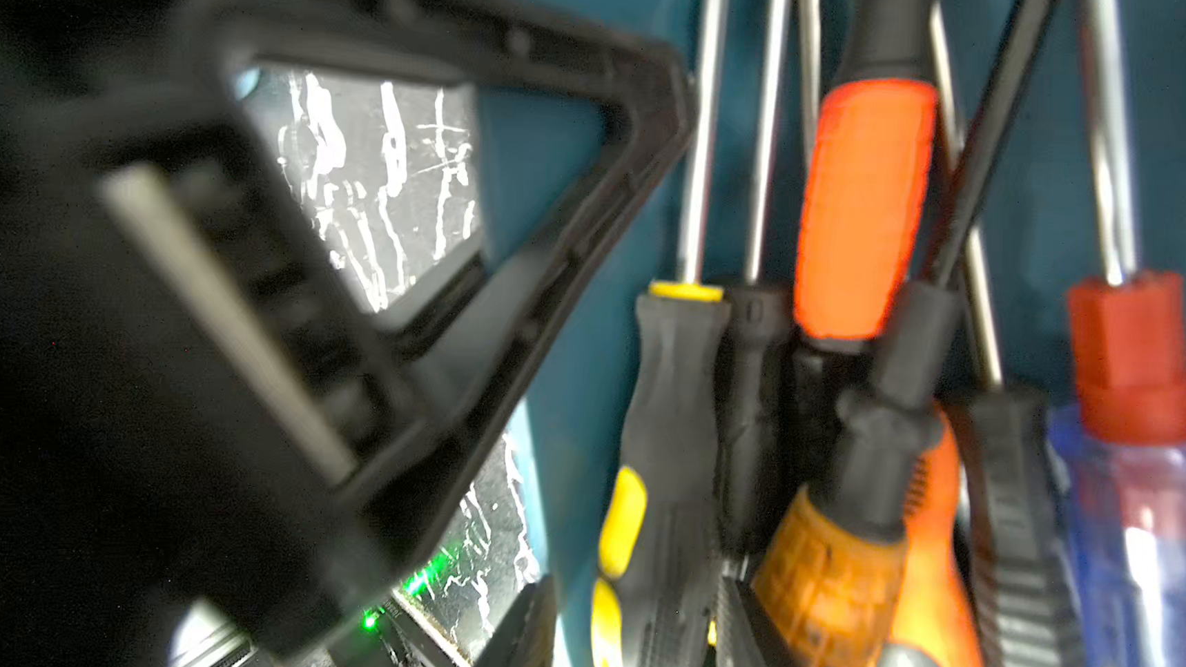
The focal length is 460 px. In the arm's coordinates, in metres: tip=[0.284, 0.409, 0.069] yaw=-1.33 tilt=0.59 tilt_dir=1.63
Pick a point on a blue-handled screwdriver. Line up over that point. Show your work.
Blue-handled screwdriver: at (1140, 529)
Going straight down, the gripper lands at: (641, 604)
Gap right in the picture ≈ 0.072 m
Gap up in the picture ≈ 0.030 m
Picture right, in the arm's axes = (cos(yaw), sin(yaw)) = (cos(-1.33), sin(-1.33)) = (0.238, -0.971)
Picture up, in the arm's axes = (-sin(yaw), cos(yaw)) = (0.971, 0.238)
Move = gap right × picture right + gap up × picture up = 0.072 × (0.238, -0.971) + 0.030 × (0.971, 0.238) = (0.046, -0.063) m
Goal = tip + move = (0.284, 0.409) + (0.046, -0.063) = (0.330, 0.346) m
Distance to move = √(0.046² + (-0.063)²) = 0.078 m
Lined up before the move (within 0.02 m)? 0.078 ≥ 0.02, so no
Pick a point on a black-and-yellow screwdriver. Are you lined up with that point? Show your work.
Black-and-yellow screwdriver: at (660, 495)
Going straight down, the gripper lands at: (641, 604)
Gap right in the picture ≈ 0.003 m
Gap up in the picture ≈ 0.026 m
Picture right, in the arm's axes = (cos(yaw), sin(yaw)) = (cos(-1.33), sin(-1.33)) = (0.238, -0.971)
Picture up, in the arm's axes = (-sin(yaw), cos(yaw)) = (0.971, 0.238)
Move = gap right × picture right + gap up × picture up = 0.003 × (0.238, -0.971) + 0.026 × (0.971, 0.238) = (0.026, 0.003) m
Goal = tip + move = (0.284, 0.409) + (0.026, 0.003) = (0.310, 0.412) m
Distance to move = √(0.026² + 0.003²) = 0.026 m
Lined up (within 0.02 m)? 0.026 ≥ 0.02, so no
